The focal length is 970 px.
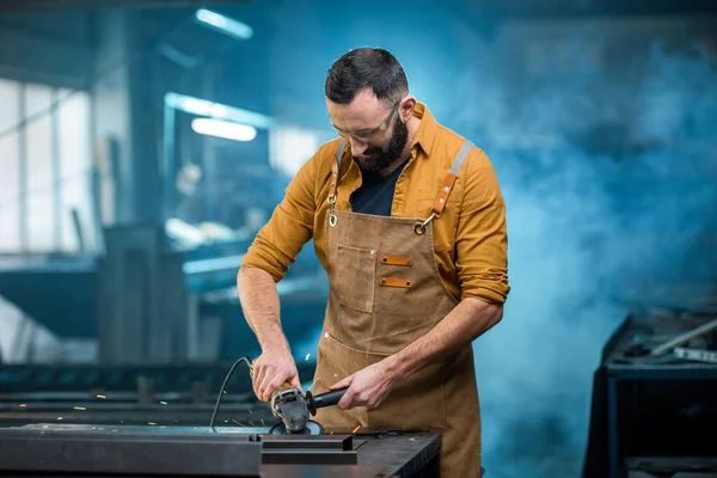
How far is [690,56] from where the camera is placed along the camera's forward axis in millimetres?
6148

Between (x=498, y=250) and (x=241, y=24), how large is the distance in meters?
5.58

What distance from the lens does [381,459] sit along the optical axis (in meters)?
1.81

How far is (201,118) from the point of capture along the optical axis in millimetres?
7328

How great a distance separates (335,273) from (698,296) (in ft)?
14.2

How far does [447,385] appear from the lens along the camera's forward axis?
2254 mm

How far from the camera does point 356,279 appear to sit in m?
2.27

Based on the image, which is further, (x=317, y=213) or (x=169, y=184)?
(x=169, y=184)

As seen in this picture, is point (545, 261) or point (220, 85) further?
point (220, 85)

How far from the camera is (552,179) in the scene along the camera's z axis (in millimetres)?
5992

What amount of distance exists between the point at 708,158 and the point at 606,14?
1.12 m

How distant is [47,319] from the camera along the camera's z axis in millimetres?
7508

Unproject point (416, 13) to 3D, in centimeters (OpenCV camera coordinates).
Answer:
(39, -153, 658)

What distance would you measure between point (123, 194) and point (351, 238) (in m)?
5.30

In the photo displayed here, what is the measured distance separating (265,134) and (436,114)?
160cm

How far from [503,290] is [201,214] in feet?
17.5

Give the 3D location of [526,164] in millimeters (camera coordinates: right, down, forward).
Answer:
(1047, -466, 6059)

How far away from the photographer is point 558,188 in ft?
19.6

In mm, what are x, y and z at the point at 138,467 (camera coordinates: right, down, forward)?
(-361, 375, 1593)

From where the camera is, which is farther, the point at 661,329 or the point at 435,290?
the point at 661,329

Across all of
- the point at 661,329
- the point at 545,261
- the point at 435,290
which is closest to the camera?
the point at 435,290

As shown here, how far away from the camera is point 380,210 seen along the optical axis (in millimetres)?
2270

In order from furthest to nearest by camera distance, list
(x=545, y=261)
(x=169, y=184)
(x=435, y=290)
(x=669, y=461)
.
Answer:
1. (x=169, y=184)
2. (x=545, y=261)
3. (x=669, y=461)
4. (x=435, y=290)
